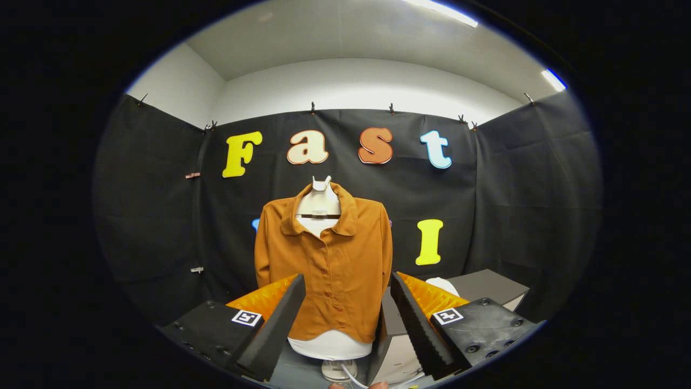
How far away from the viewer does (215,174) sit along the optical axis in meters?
0.905

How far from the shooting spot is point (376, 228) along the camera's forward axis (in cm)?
50.9

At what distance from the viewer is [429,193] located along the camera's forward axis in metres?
0.940

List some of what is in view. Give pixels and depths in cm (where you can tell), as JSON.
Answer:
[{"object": "shirt", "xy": [329, 265], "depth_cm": 49.0}, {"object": "bust", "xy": [318, 202], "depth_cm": 53.3}, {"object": "grey box", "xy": [488, 286]}]

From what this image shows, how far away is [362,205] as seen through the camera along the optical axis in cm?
52.9

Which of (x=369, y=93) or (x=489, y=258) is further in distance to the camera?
(x=369, y=93)

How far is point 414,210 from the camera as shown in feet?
3.059

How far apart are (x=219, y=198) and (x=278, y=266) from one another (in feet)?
2.517

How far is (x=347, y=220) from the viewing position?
497 millimetres

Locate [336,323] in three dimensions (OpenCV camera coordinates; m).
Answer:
(-0.043, 0.458, 0.445)

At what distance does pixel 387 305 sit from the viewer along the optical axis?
0.468 metres

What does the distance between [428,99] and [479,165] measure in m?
0.665

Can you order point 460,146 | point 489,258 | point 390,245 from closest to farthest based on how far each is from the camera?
point 390,245, point 489,258, point 460,146

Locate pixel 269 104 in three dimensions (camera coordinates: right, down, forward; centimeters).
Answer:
(-59.0, -81.6, 100.5)

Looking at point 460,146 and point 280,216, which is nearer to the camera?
point 280,216

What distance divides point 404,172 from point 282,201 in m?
0.684

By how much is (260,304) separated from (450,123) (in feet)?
4.451

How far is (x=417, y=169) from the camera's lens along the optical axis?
943mm
